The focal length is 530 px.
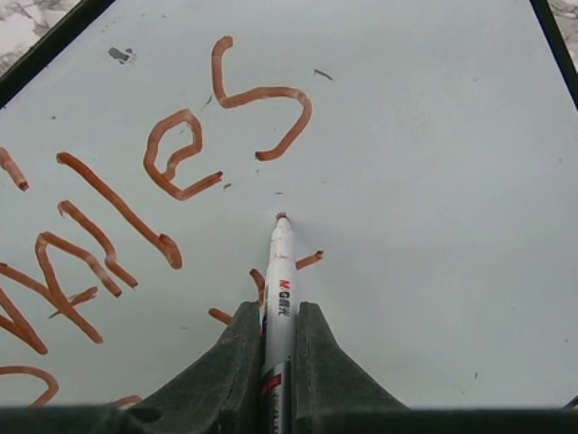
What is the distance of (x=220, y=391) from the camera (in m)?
0.08

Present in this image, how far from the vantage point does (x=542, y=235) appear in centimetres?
22.2

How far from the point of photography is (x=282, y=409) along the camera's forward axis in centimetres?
9.0

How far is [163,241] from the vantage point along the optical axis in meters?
0.18

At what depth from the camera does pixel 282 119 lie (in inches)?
6.83

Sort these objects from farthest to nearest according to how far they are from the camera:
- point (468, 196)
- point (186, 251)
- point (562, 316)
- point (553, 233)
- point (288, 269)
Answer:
1. point (562, 316)
2. point (553, 233)
3. point (468, 196)
4. point (186, 251)
5. point (288, 269)

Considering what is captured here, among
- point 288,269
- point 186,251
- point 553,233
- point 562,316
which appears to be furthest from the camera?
point 562,316

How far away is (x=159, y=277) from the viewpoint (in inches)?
7.20

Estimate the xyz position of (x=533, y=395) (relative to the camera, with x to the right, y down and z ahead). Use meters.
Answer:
(0.126, 0.092, 0.261)

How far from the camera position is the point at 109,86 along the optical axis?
0.16 m

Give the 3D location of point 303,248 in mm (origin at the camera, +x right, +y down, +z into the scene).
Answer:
(5, 12, 193)

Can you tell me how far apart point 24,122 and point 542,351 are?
0.792 feet

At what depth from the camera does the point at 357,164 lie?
0.19 m

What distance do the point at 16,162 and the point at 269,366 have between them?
0.349ft

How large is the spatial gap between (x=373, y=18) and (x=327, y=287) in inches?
3.79

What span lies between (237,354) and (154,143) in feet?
0.29

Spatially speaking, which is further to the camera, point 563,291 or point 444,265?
point 563,291

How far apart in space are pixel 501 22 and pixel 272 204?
0.332 feet

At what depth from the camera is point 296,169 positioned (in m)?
0.18

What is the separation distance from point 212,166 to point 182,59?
0.03m

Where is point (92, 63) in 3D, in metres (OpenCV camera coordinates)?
(-0.056, -0.044, 0.154)

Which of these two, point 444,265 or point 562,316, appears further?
point 562,316

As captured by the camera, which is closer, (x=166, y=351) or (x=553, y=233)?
(x=166, y=351)
